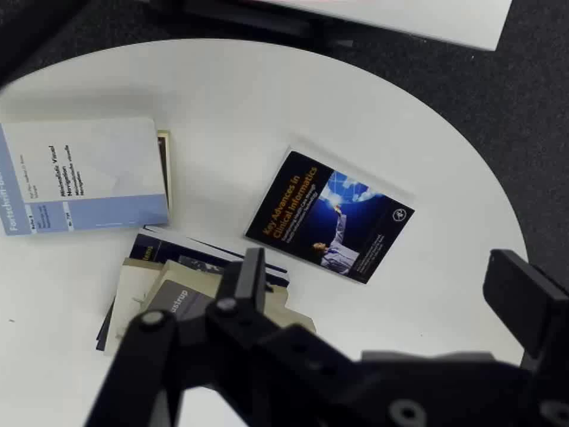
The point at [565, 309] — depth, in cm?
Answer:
11.1 cm
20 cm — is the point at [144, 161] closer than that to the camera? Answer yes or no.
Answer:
no
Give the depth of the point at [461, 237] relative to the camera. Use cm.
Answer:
69.3 cm
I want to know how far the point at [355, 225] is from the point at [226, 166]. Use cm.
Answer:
22.1 cm
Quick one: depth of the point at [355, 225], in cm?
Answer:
64.3 cm
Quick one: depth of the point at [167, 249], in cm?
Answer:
56.4 cm
